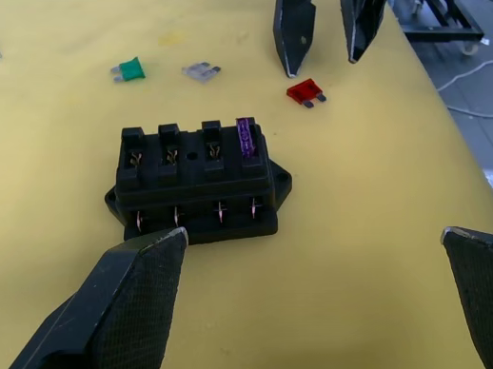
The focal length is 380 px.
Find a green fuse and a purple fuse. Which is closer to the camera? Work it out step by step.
Green fuse: at (128, 70), depth ≈ 22.0 cm
Purple fuse: at (246, 145), depth ≈ 14.5 cm
Depths: 14.5 < 22.0
Closer to the camera: purple fuse
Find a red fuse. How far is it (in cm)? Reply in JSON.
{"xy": [305, 91], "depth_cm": 21.6}
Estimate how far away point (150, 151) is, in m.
0.151
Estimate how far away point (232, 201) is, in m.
0.149
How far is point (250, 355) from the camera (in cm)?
12.5
